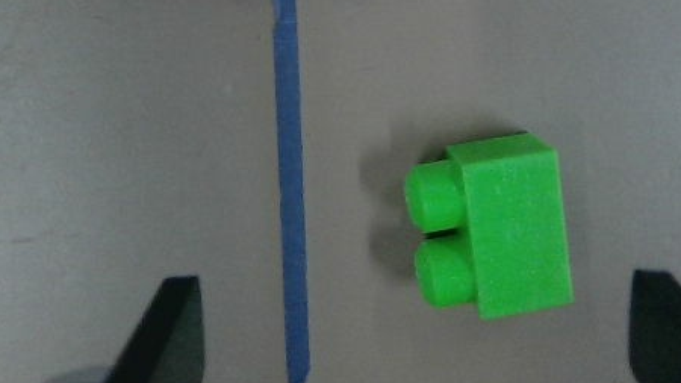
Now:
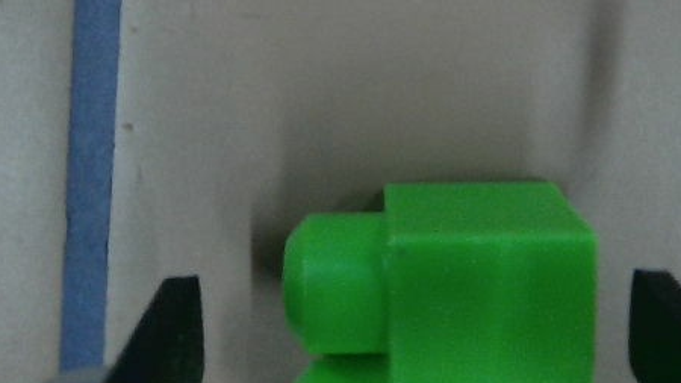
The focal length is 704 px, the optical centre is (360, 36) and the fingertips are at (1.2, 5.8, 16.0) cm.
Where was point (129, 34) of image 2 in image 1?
[304, 86]
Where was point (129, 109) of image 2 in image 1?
[308, 126]
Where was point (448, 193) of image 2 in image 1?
[481, 144]
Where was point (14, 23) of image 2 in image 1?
[242, 88]
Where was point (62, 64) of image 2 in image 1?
[271, 107]
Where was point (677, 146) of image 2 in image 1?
[590, 104]
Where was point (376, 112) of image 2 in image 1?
[436, 109]
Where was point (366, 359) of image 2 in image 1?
[452, 235]
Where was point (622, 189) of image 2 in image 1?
[565, 130]
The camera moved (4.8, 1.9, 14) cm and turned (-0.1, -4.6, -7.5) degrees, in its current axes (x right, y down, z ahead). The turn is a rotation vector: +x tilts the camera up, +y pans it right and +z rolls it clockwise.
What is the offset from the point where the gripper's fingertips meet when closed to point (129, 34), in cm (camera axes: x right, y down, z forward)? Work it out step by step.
Match in image 1: (304, 86)
Lens distortion: small
Without the rotation = (304, 86) rotated by (0.1, 4.6, 7.5) degrees = (355, 81)
Shift in x = 355 − 129 = 226 px
Pixels from centre = 355 − 360 = -5 px
Depth = (focal length × move right − pixels from centre × move ahead) ÷ shift = (704 × 4.8 − (-5) × 14) ÷ 226 = (3379.2 − (-70)) ÷ 226 = 3449.2 ÷ 226 = 15.3 cm
Right of the camera = (x − centre x) × depth ÷ focal length = (129 − 360) × 15.3 ÷ 704 = -5.0 cm
Down from the camera = (y − centre y) × depth ÷ focal length = (34 − 36) × 15.3 ÷ 704 = 0.0 cm
Offset = (right, down, depth) − fingertips = (-5.0, 0.0, 15.3) − (1.2, 5.8, 16.0) = (-6.2, -5.8, -0.7) cm
If I closed now, would that point be between the fingertips? no
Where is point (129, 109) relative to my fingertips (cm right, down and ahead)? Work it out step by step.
Match in image 1: (308, 126)
Lens distortion: small
Without the rotation = (308, 126) rotated by (0.1, 4.6, 7.5) degrees = (353, 121)
Shift in x = 353 − 129 = 224 px
Pixels from centre = 353 − 360 = -7 px
Depth = (focal length × move right − pixels from centre × move ahead) ÷ shift = (704 × 4.8 − (-7) × 14) ÷ 224 = (3379.2 − (-98)) ÷ 224 = 3477.2 ÷ 224 = 15.5 cm
Right of the camera = (x − centre x) × depth ÷ focal length = (129 − 360) × 15.5 ÷ 704 = -5.1 cm
Down from the camera = (y − centre y) × depth ÷ focal length = (109 − 36) × 15.5 ÷ 704 = 1.6 cm
Offset = (right, down, depth) − fingertips = (-5.1, 1.6, 15.5) − (1.2, 5.8, 16.0) = (-6.3, -4.2, -0.5) cm
If I closed now, would that point be between the fingertips? no
